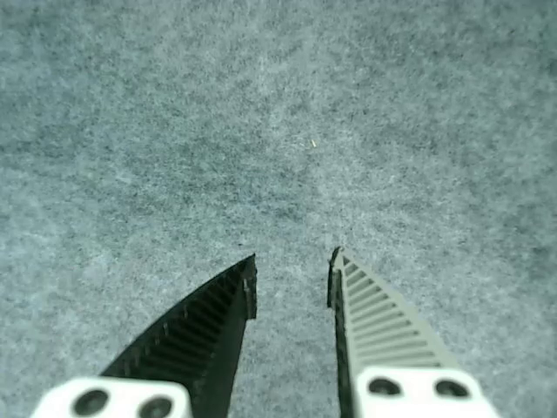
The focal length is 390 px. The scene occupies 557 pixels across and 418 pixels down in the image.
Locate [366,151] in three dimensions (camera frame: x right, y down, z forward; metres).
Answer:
(0.031, -0.020, 0.138)

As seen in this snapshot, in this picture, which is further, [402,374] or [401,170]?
[401,170]

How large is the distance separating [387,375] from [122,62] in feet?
0.41

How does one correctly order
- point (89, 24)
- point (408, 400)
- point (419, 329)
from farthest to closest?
point (89, 24)
point (419, 329)
point (408, 400)

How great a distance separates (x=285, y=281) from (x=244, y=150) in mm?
50

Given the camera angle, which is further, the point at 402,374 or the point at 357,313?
the point at 357,313

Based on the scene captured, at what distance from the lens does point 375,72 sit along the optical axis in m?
0.14

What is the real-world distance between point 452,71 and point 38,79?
0.467 feet

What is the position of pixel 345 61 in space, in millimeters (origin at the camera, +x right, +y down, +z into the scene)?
(23, -50, 134)

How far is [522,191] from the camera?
13.9cm

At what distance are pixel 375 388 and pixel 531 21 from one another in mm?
132

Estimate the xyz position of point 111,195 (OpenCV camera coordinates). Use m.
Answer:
(-0.059, -0.005, 0.141)

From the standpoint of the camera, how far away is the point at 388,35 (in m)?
0.13

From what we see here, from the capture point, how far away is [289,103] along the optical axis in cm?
13.6

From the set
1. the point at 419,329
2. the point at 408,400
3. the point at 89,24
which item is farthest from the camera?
the point at 89,24

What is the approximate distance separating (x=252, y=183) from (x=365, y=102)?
0.05 m

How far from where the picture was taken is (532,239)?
0.14 m

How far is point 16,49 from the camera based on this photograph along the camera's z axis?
13.5 cm

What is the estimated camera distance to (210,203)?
0.14m

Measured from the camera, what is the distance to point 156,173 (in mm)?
139

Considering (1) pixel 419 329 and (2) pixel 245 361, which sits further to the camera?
(2) pixel 245 361

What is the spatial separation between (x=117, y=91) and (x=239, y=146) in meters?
0.05

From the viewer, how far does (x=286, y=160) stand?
0.14 meters
